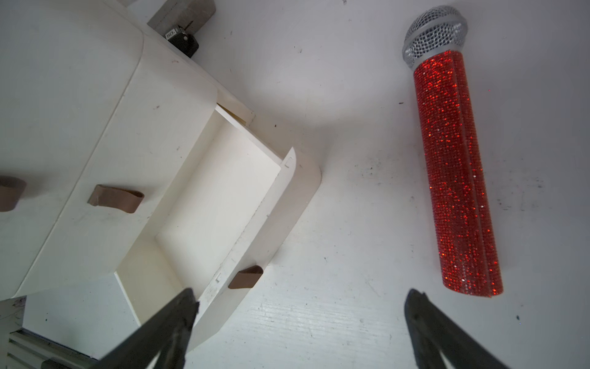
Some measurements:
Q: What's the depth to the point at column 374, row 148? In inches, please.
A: about 9.1 inches
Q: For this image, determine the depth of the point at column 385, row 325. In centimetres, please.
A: about 20.5 centimetres
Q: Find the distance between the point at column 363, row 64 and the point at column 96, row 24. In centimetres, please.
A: about 24.1 centimetres
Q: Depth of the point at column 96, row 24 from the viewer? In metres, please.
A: about 0.132 metres
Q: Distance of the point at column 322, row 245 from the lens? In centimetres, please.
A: about 24.0 centimetres
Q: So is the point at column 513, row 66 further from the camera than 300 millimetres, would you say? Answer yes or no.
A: no
